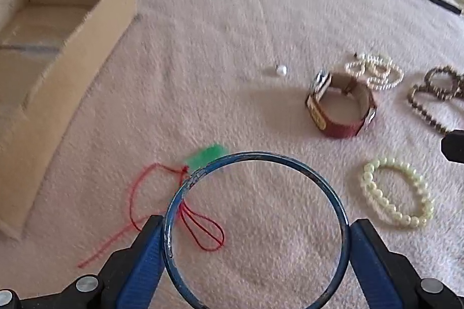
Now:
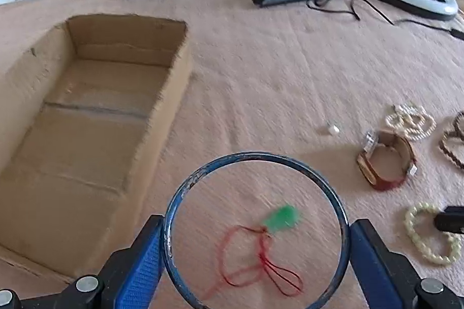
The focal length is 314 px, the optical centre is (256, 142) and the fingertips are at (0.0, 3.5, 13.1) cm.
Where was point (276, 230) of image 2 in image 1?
[199, 171]
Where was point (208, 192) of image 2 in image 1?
[129, 127]
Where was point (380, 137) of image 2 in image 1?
[334, 79]
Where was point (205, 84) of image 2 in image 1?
[148, 24]
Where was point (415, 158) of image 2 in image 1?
[376, 105]
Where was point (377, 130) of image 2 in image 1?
[332, 72]
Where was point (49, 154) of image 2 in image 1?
out of view
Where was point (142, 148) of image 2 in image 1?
[52, 66]
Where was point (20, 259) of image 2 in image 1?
out of view
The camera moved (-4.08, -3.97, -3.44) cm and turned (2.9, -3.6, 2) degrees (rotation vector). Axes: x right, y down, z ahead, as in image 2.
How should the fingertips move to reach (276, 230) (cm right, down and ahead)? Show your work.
Match in image 1: (199, 171)
Lens distortion: small
With the camera's turn undone = (199, 171) rotated by (-2.9, 3.6, -2) degrees = (220, 188)
Parallax in x = 220 − 276 = -56 px
Pixels from centre = 220 − 256 = -36 px
Depth = (focal length × move right − pixels from centre × move ahead) ÷ parallax = (314 × (-4.08) − (-36) × (-3.44)) ÷ (-56) = (-1281.12 − 123.84) ÷ (-56) = -1404.96 ÷ (-56) = 25.1 cm
Right of the camera ≈ 1.6 cm
Down from the camera ≈ 7.2 cm
Offset = (right, down, depth) − fingertips = (1.6, 7.2, 25.1) − (0.0, 3.5, 13.1) = (1.6, 3.7, 12.0) cm
Between the fingers? no
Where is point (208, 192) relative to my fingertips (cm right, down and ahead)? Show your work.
Match in image 1: (129, 127)
Lens distortion: too large to triangulate
Depth by eye ≈ 26.6 cm
Right of the camera ≈ -4.1 cm
Down from the camera ≈ 4.4 cm
Offset = (right, down, depth) − fingertips = (-4.1, 4.4, 26.6) − (0.0, 3.5, 13.1) = (-4.1, 0.9, 13.5) cm
Between the fingers? no
